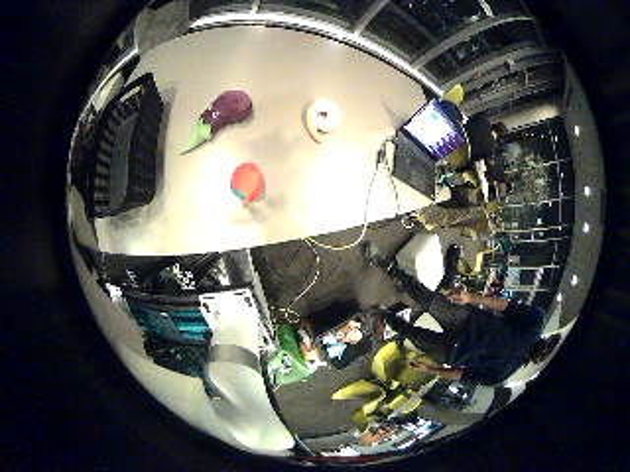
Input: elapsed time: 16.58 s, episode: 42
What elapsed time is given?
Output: 16.58 s
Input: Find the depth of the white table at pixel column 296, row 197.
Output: approx. 40.5 centimetres
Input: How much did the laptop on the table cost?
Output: Can't tell from the photo.
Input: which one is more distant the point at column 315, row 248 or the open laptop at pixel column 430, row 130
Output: the point at column 315, row 248
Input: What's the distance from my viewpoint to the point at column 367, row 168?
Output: approx. 53.2 centimetres
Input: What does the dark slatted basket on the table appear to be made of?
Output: It appears to be made of plastic.
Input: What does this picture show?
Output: A fisheye view of a pale table holding a black basket, a purple eggplant-like toy, a white ring-shaped item, a red-orange round object and an open laptop, with a person and assorted items on the floor beyond it.
